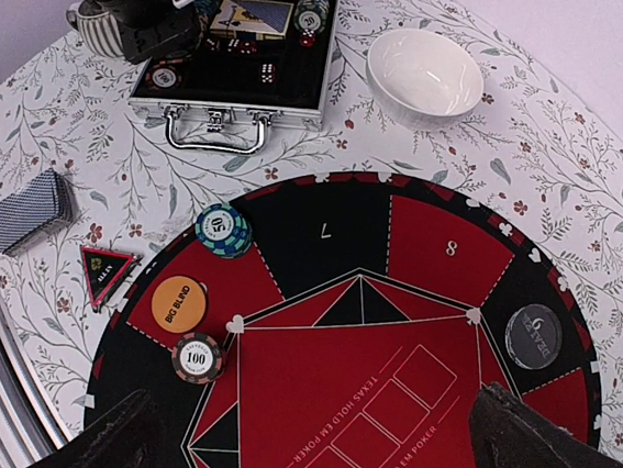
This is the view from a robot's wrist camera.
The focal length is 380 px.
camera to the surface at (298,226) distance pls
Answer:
I'd estimate 0.327 m.
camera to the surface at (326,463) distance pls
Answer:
I'd estimate 0.259 m.
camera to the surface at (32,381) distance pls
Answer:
I'd estimate 0.273 m.
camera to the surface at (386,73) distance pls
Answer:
I'd estimate 0.350 m.
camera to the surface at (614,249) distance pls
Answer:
I'd estimate 0.327 m.
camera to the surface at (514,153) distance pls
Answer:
I'd estimate 0.364 m.
